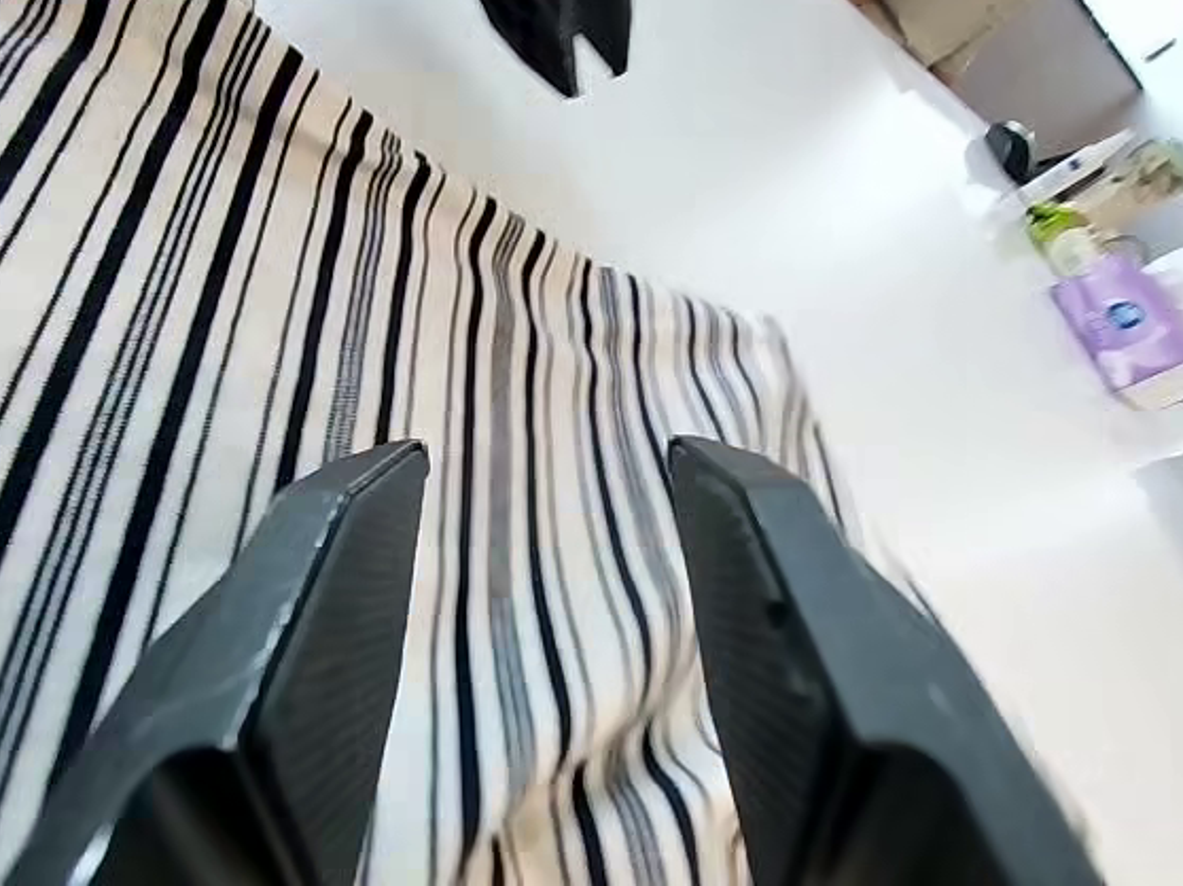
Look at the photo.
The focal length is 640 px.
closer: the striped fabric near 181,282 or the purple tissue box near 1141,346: the striped fabric
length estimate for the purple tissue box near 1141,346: 14.6 cm
